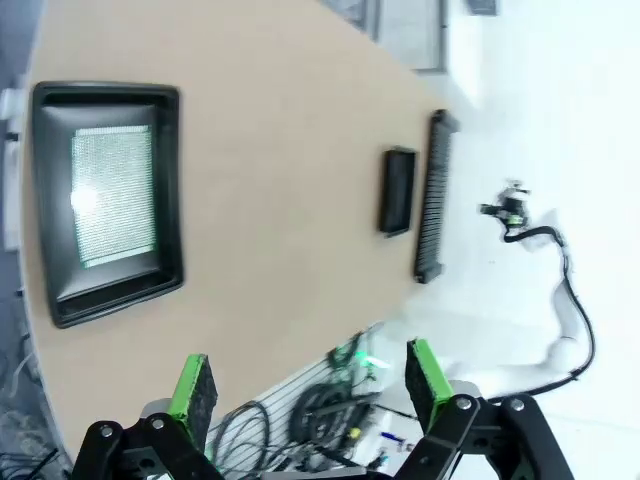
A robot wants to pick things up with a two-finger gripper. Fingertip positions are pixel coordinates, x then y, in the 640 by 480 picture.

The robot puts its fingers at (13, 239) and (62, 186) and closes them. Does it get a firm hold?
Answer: Yes

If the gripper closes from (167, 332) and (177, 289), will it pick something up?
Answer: No

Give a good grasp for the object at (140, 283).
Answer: [[19, 212], [55, 205]]

